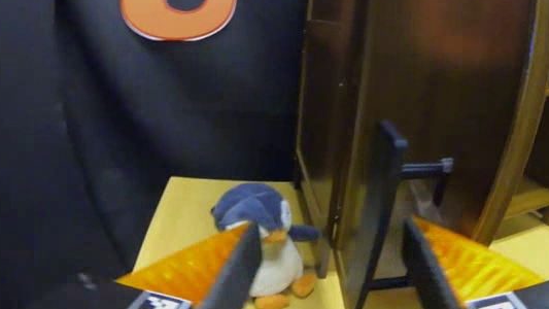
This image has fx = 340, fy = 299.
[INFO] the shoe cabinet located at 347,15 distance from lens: 319mm.
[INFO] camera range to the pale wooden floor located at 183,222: 630mm.
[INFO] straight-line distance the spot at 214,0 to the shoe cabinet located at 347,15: 438mm.
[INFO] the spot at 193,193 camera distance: 746mm.
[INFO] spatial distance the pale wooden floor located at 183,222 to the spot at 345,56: 482mm.
